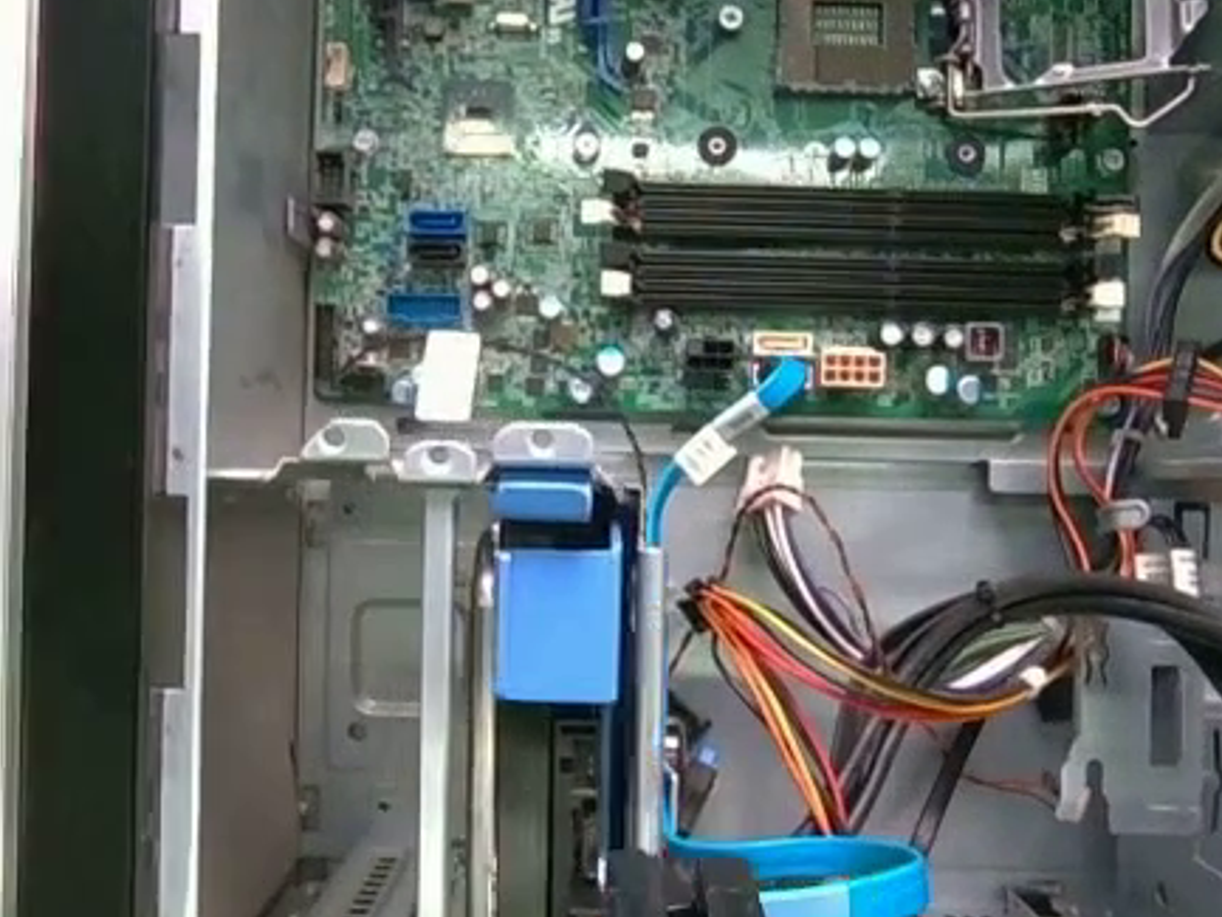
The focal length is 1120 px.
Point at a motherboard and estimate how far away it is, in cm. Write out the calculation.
Pixel: (653, 35)
Edge pixels: (319, 88), (1104, 100)
Size in pixels = √((1104 − 319)² + (100 − 88)²) = 785 px
Real size ≈ 23.0 cm
Distance from the camera = focal length × real size ÷ size in pixels = 1120 × 23.0 ÷ 785 = 32.8 cm
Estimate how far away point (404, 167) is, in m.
0.331
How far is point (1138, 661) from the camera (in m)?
0.289
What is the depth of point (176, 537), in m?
0.184
